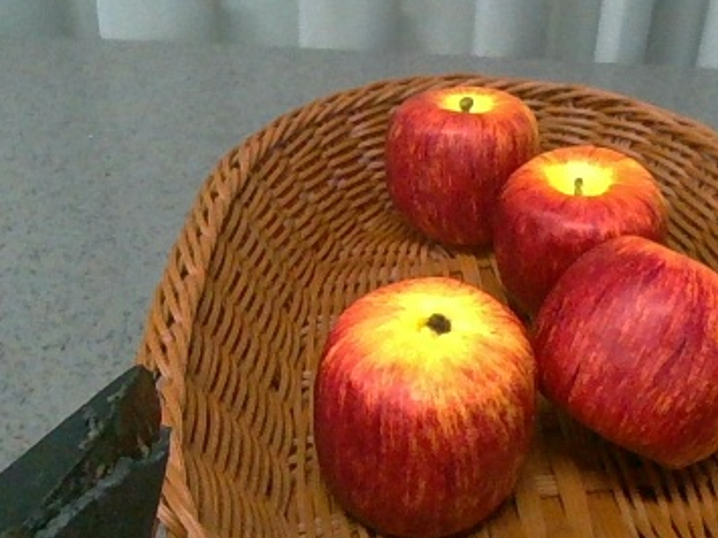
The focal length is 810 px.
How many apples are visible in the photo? There are four apples visible in the photo.
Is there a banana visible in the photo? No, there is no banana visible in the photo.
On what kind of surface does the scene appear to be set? A grey speckled surface
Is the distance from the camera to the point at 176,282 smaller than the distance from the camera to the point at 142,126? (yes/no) yes
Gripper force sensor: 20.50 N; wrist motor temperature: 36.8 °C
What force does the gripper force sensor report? The gripper force sensor reports a force of 20.50 N.
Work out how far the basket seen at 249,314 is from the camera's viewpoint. 0.300m
